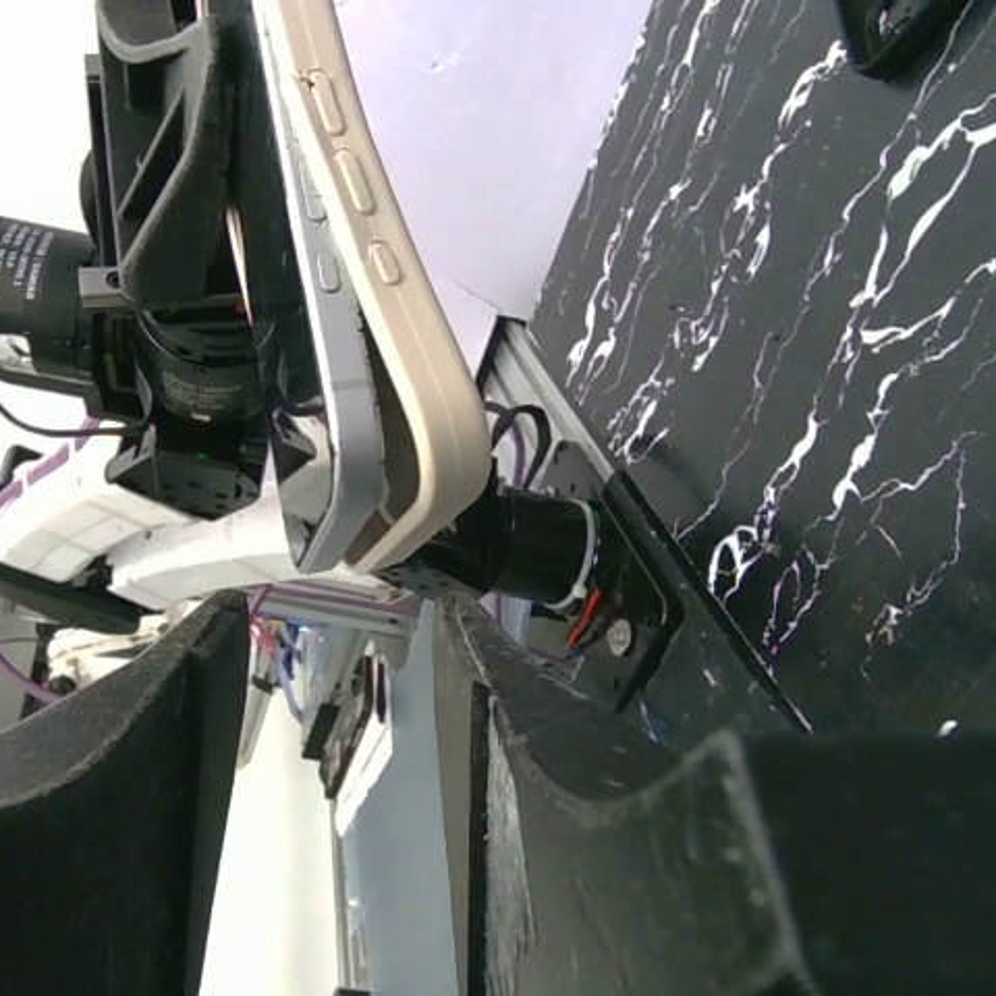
### Measure the gap from the fingertips to the beige case @ x=434, y=420. Tell me briefly.
My estimate: 4.0 cm.

